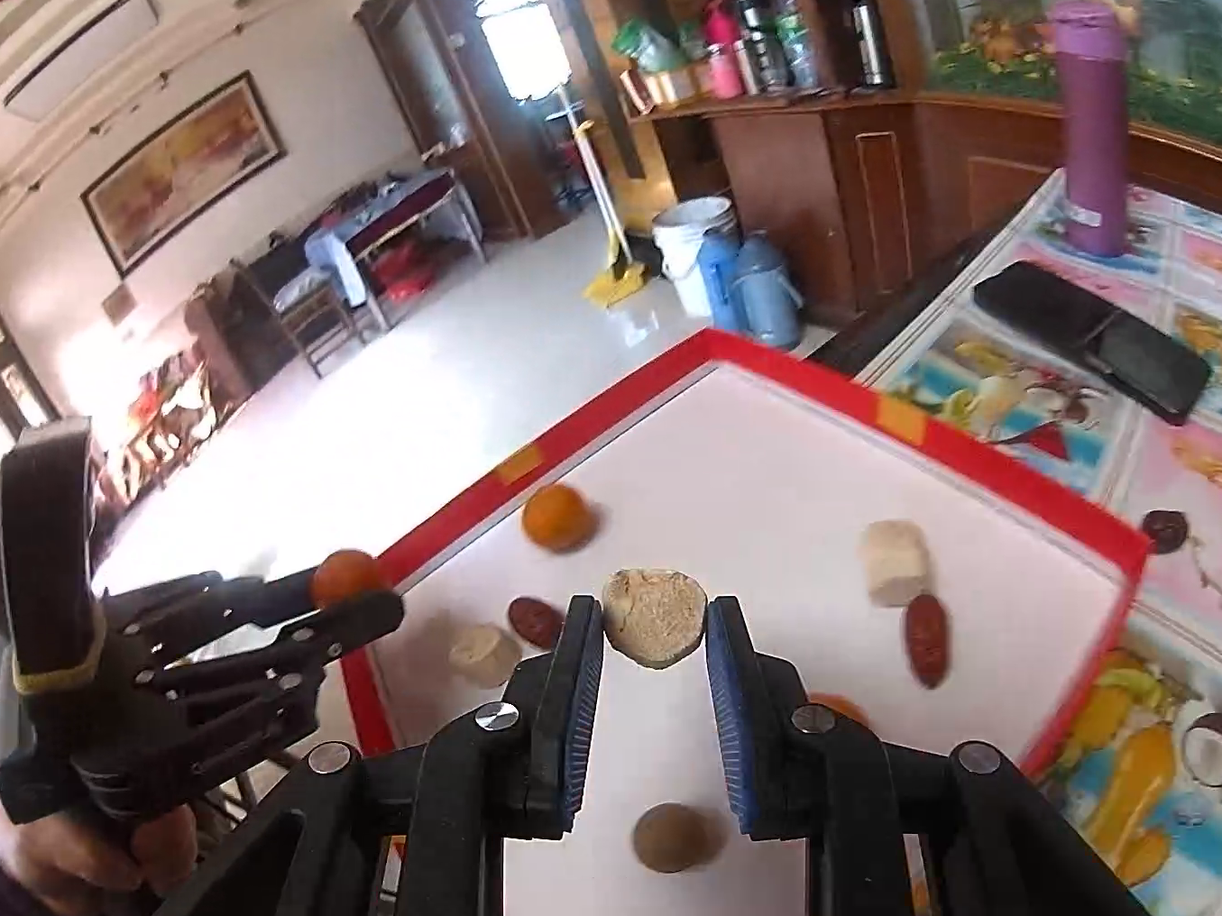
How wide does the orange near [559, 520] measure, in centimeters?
3.1 cm.

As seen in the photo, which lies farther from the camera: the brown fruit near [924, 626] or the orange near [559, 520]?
The orange.

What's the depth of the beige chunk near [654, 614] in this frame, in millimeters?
120 mm.

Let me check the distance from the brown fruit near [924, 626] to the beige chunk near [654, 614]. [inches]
4.1 in.

